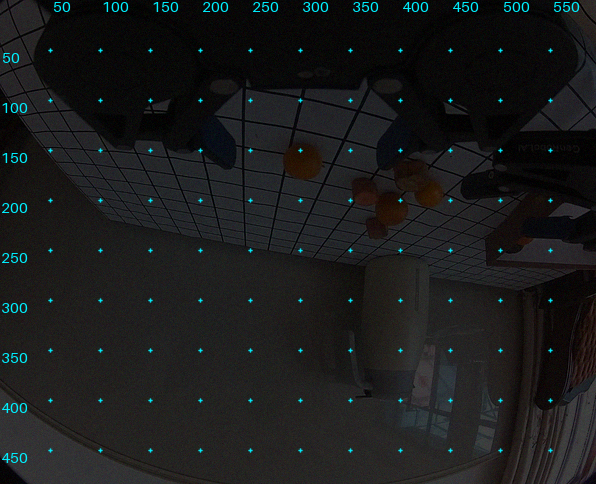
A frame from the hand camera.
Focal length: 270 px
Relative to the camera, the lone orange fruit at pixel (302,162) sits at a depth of 249 mm.
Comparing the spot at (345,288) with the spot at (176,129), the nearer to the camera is the spot at (176,129).
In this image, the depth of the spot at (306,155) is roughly 248 mm.
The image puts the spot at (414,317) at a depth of 458 mm.
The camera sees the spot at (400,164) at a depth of 260 mm.
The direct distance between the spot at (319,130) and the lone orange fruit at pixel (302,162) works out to 33 mm.
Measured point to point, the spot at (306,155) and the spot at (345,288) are 416 mm apart.
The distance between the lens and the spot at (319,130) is 241 mm.
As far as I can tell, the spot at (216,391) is 477 mm from the camera.
